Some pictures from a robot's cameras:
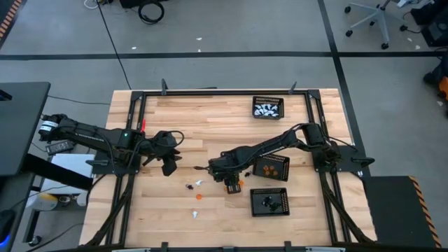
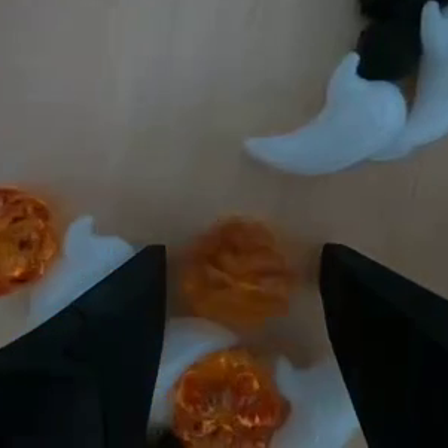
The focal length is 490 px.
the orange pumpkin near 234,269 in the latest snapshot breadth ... 2.6 cm.
